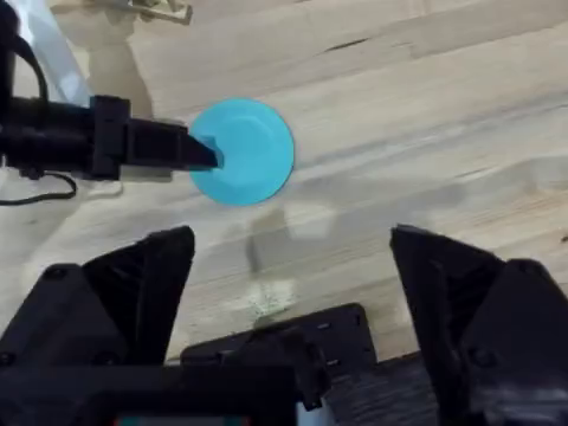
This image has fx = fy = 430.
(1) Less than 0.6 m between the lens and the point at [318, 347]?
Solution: Yes.
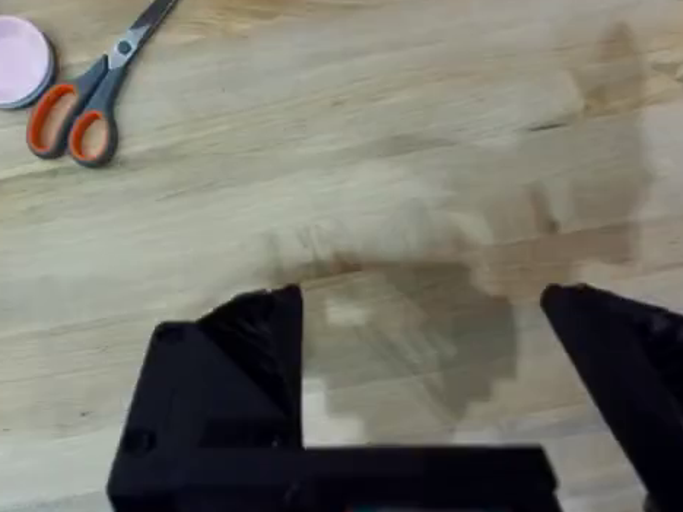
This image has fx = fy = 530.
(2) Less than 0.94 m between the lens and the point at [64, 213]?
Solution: Yes.
